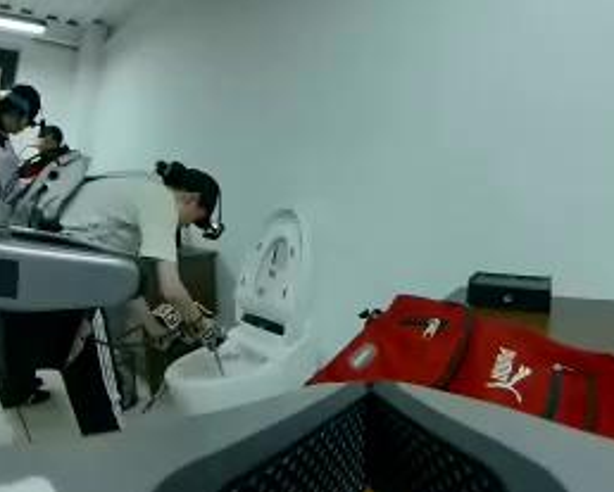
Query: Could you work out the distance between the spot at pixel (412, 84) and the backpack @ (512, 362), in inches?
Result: 45.0 inches.
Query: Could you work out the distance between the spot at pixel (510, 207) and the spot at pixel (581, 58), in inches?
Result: 21.9 inches.
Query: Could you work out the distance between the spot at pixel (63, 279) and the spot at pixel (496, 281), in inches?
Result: 40.9 inches.
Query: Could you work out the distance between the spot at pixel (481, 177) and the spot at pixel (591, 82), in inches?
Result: 19.0 inches.
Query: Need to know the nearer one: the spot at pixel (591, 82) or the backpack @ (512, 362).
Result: The backpack @ (512, 362).
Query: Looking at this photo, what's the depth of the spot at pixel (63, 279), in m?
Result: 0.175 meters.
